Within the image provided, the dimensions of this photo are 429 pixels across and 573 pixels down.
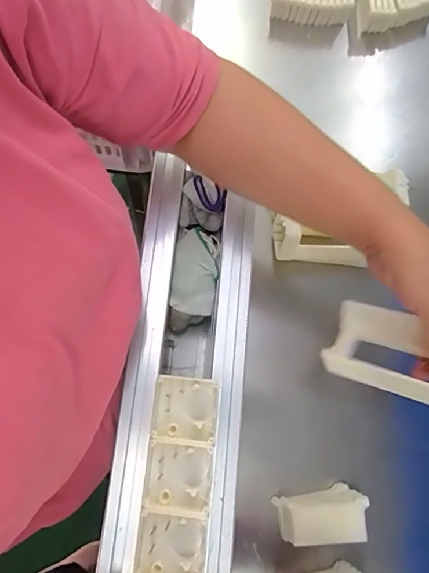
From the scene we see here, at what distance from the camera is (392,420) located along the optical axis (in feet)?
1.983

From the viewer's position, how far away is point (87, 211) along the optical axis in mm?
242

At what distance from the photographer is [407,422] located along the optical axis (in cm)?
58.9

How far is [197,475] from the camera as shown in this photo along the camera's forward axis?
1.153 ft

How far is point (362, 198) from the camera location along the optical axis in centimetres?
28.4

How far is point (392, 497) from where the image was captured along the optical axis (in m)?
0.586

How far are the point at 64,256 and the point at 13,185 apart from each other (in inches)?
1.95

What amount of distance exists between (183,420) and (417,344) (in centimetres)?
19.1

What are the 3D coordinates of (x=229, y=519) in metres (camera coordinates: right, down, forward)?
(0.012, 0.185, 0.348)

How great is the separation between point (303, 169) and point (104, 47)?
0.148m

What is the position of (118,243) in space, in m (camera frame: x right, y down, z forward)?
(-0.063, -0.028, 0.275)

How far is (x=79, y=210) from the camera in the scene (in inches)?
9.35

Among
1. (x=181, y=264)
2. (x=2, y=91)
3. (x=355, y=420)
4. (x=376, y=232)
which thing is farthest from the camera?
(x=355, y=420)

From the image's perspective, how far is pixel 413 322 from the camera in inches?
12.13

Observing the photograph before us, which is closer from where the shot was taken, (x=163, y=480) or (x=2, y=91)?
(x=2, y=91)

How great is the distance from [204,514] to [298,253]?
0.938 ft

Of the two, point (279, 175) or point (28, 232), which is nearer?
point (28, 232)

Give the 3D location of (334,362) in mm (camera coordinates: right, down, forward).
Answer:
(87, 54, 316)

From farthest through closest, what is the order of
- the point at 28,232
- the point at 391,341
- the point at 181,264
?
the point at 181,264, the point at 391,341, the point at 28,232

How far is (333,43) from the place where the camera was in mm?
647

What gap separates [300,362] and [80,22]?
1.901ft

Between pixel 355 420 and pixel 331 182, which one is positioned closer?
pixel 331 182

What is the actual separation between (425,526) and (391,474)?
0.218 ft
